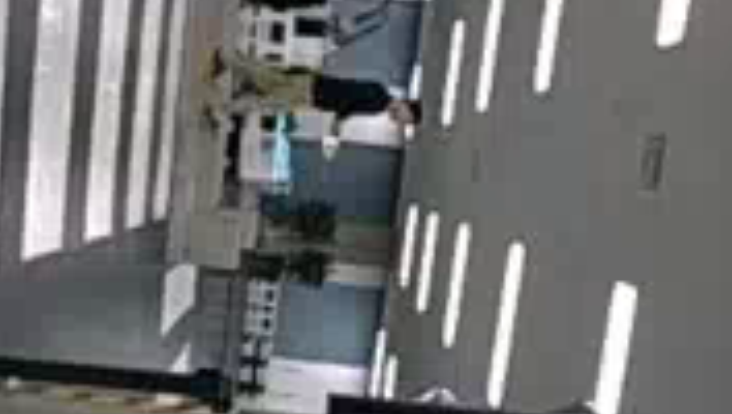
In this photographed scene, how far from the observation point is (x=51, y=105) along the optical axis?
11.606ft

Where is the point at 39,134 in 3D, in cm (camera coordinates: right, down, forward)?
(-126.7, -28.1, 340.9)

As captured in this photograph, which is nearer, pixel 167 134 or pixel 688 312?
pixel 688 312

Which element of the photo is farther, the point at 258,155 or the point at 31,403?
the point at 258,155

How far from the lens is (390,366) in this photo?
11.580 metres

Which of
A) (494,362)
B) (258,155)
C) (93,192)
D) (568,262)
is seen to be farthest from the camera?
(258,155)

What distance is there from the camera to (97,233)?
4554 mm

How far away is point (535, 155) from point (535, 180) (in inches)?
7.50

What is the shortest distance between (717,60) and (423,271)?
7.108 metres

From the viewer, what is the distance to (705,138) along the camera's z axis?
4.095m

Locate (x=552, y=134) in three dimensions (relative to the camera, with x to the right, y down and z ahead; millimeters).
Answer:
(1312, -499, 6692)

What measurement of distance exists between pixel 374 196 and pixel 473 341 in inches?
168.14

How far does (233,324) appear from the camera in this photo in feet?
35.840

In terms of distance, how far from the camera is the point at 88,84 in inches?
160.97

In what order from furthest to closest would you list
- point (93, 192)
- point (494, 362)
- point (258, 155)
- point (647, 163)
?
point (258, 155), point (494, 362), point (647, 163), point (93, 192)

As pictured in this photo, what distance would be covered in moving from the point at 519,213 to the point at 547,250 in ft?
3.267

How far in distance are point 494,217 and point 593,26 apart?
2.287m

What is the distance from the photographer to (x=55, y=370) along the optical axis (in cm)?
246.3

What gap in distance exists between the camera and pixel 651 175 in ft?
15.213

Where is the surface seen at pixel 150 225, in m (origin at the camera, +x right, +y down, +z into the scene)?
(-1.503, 0.132, 6.153)

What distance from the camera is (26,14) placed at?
3.152m

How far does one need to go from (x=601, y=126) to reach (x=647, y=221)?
42.96 inches
